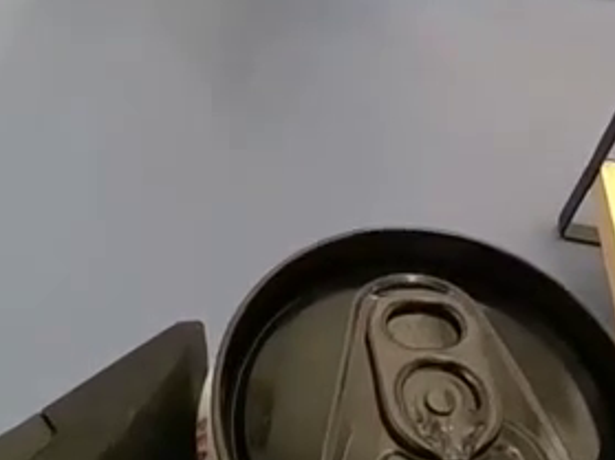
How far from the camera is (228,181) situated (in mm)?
330

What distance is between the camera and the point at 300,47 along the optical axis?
41.0 cm

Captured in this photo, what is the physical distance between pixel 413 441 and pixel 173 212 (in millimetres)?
243

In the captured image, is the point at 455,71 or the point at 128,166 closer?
the point at 128,166

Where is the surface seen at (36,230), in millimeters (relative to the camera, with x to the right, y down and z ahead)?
(-109, 0, 297)

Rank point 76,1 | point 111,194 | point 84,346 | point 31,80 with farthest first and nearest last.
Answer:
point 76,1
point 31,80
point 111,194
point 84,346

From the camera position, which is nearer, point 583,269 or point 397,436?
point 397,436

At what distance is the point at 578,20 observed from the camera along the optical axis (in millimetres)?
473

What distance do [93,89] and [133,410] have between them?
0.31m

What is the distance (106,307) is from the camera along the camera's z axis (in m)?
0.28

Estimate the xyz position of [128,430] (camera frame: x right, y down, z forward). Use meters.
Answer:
(-0.019, 0.021, 0.076)

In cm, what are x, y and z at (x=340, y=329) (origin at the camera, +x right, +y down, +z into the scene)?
(0.5, 1.4, 9.7)

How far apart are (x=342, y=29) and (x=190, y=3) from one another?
0.293 feet

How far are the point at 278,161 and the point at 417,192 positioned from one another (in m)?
0.07

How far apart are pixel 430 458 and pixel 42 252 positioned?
240 millimetres

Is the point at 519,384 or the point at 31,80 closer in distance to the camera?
the point at 519,384

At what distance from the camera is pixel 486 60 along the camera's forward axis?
1.401 ft

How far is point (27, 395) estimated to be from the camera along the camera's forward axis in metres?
0.25

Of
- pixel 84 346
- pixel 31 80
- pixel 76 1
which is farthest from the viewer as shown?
pixel 76 1

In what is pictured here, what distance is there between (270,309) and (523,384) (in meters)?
0.04

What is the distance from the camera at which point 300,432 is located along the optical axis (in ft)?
0.29

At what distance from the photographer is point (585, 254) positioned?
330 millimetres

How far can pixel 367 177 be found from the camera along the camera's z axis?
1.130ft
